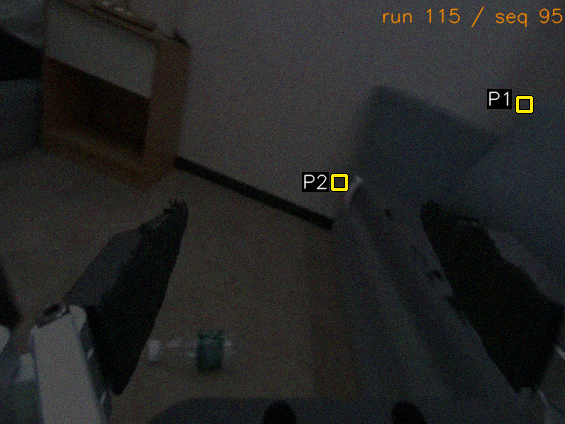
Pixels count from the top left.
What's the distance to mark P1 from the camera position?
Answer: It's 1.3 metres away.
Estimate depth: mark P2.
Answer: Around 1.4 metres.
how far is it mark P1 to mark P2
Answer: It's about 0.8 metres.
